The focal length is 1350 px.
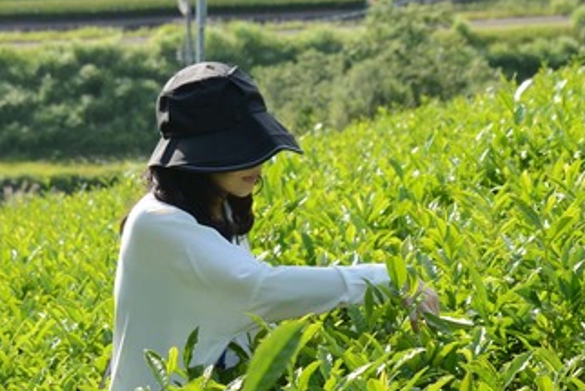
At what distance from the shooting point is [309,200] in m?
4.20

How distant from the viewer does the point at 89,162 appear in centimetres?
3183

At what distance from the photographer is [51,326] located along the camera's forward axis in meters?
3.92

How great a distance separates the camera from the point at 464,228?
3428mm

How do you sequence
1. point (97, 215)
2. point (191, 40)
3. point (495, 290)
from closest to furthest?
1. point (495, 290)
2. point (97, 215)
3. point (191, 40)

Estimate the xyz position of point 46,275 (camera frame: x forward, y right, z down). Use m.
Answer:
(4.81, -0.87, 0.28)

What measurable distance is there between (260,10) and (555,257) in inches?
1516

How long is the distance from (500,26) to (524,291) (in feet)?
116

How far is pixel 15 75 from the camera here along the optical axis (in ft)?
112

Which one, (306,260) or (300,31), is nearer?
(306,260)

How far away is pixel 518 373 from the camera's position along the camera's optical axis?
8.63 feet

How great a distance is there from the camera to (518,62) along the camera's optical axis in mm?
34348

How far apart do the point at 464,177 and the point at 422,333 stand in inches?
54.0

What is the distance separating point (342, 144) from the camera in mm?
6265

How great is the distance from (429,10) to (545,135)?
1206 inches

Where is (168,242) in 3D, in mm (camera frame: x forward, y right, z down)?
(3051, -279, 106)

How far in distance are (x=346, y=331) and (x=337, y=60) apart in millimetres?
28049

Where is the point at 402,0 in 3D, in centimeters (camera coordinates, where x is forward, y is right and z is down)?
(4030, 330, -584)

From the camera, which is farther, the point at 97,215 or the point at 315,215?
the point at 97,215

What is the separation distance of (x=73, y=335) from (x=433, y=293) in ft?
4.44

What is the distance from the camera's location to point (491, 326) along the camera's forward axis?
2.81 m

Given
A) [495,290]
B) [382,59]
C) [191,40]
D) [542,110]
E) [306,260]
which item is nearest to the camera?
[495,290]

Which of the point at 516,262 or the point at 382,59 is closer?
the point at 516,262
